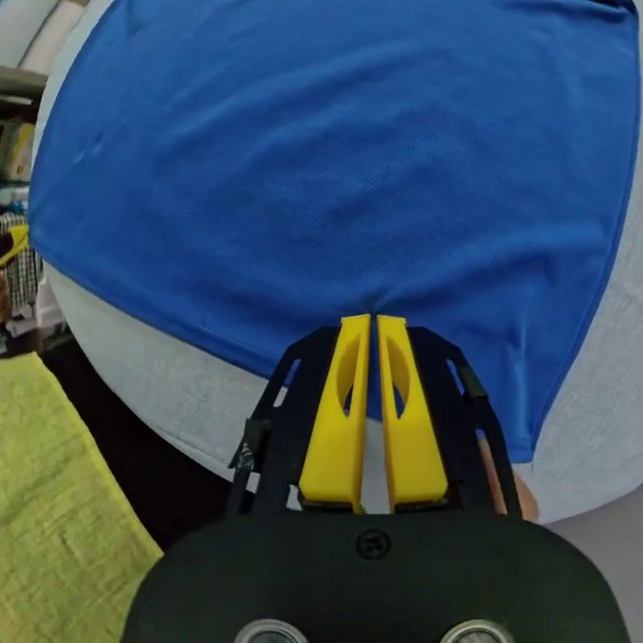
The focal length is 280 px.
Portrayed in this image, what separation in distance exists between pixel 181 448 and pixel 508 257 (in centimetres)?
33.4

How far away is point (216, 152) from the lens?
0.578ft

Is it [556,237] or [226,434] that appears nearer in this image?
[556,237]

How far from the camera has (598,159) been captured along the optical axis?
110 millimetres

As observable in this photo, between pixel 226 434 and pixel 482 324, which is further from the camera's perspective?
pixel 226 434

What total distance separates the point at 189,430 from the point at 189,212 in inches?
7.53

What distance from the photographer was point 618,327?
134 millimetres

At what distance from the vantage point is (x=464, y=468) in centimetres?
5.6

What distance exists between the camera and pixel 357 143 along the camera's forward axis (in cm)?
15.5

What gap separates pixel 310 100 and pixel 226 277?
0.438 feet

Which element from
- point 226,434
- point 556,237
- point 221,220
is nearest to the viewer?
point 556,237

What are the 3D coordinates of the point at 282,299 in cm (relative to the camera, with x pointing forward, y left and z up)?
(18.9, 2.7, 1.5)

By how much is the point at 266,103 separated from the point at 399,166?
0.10 meters

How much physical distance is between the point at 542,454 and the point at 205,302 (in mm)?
308

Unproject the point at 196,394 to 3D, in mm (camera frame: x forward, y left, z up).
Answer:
(230, 111, -62)

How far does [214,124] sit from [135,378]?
0.765 feet

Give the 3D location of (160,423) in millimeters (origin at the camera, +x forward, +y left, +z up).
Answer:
(254, 169, -100)

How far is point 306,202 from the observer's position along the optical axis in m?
0.17

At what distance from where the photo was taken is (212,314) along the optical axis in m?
0.20

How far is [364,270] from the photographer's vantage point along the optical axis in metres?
0.17

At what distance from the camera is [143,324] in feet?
0.74

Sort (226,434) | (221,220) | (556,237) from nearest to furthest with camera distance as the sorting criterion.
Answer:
1. (556,237)
2. (221,220)
3. (226,434)
